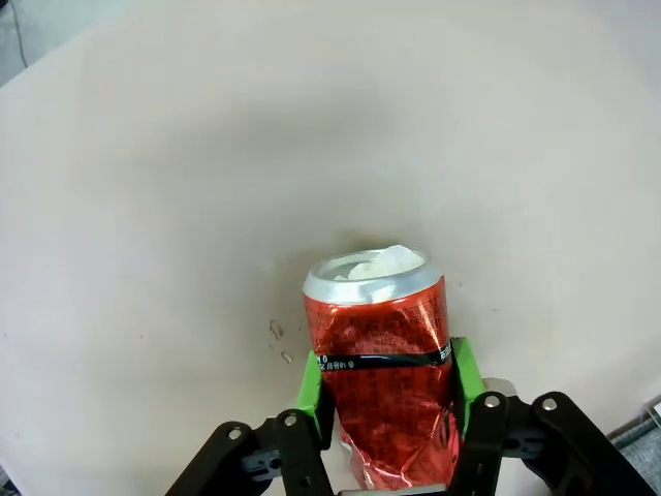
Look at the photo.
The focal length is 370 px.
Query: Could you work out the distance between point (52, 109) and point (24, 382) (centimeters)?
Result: Close to 17.0 cm.
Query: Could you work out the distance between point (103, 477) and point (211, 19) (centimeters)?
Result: Close to 28.0 cm.
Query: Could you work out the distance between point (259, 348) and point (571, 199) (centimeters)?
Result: Close to 16.7 cm.
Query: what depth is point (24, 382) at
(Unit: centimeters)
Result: Depth: 17.2 cm.
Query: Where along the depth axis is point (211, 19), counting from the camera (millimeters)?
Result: It's roughly 132 mm from the lens.
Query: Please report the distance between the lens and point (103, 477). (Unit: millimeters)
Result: Its depth is about 191 mm.
